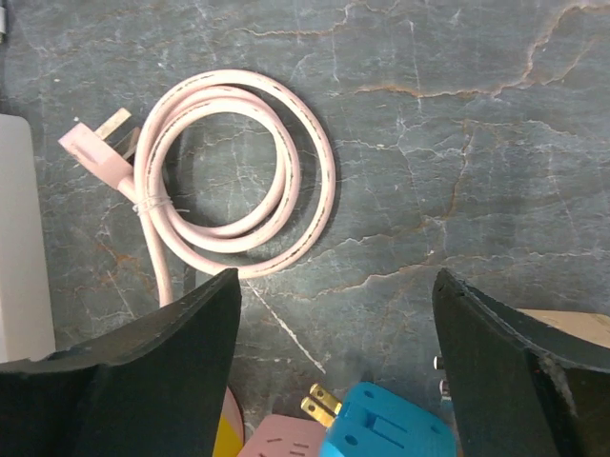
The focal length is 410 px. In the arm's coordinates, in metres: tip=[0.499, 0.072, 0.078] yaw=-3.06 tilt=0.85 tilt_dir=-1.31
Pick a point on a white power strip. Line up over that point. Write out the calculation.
White power strip: at (2, 335)
Going straight down, the gripper lands at: (362, 255)
Error right in the picture ≈ -0.202 m
Error up in the picture ≈ -0.048 m
Picture right, in the arm's axes = (cos(yaw), sin(yaw)) = (cos(-3.06), sin(-3.06)) = (-0.997, -0.082)
Picture up, in the arm's axes = (-sin(yaw), cos(yaw)) = (0.082, -0.997)
Move = error right × picture right + error up × picture up = -0.202 × (-0.997, -0.082) + (-0.048) × (0.082, -0.997) = (0.197, 0.064) m
Goal = tip + move = (0.499, 0.072) + (0.197, 0.064) = (0.696, 0.136) m
Distance to move = √(0.197² + 0.064²) = 0.207 m
Lined up to begin with (within 0.02 m)? 0.207 ≥ 0.02, so no
